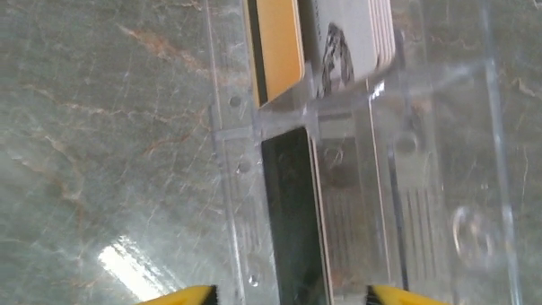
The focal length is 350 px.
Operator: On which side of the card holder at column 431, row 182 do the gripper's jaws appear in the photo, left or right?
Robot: left
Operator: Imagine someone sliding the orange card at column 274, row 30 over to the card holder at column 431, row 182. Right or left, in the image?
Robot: right
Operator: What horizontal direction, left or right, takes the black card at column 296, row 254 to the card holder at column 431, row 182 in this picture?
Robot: right
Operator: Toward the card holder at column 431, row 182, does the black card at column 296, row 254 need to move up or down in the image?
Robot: up
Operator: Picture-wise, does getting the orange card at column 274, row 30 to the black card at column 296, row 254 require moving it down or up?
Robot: down
